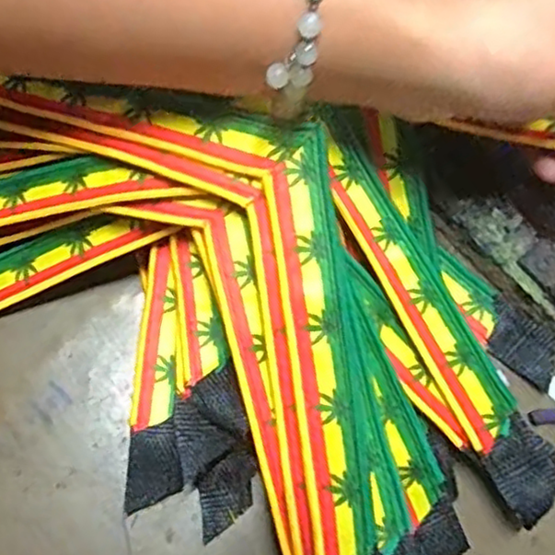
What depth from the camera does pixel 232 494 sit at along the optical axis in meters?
0.303

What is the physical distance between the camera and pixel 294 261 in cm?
26.8

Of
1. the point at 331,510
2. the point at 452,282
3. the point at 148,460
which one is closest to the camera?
the point at 331,510

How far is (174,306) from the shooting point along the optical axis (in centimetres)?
30.0

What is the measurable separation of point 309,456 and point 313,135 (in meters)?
0.129

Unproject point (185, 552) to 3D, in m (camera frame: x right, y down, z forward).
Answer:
(-0.043, 0.128, 0.299)

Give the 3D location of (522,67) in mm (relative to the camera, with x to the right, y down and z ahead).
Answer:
(83, -72, 240)

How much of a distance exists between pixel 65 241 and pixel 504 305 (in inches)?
8.56

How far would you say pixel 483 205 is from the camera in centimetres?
33.9

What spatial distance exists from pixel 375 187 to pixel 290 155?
5.6 cm

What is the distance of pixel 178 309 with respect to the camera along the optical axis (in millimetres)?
299

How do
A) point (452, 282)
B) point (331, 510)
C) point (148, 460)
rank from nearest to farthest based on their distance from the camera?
point (331, 510) < point (148, 460) < point (452, 282)

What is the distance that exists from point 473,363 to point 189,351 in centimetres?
12.7

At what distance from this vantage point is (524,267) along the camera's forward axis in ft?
1.098

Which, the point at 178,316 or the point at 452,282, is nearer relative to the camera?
the point at 178,316

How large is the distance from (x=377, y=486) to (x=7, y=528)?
17.2 centimetres

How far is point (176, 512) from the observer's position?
11.91 inches

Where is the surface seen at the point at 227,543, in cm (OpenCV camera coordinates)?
(-2.3, 12.3, 30.1)

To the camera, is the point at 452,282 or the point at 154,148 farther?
the point at 452,282

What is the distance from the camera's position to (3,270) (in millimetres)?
312

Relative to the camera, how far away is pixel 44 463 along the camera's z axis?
302mm

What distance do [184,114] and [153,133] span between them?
1.6 centimetres

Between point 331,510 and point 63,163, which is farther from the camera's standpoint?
point 63,163
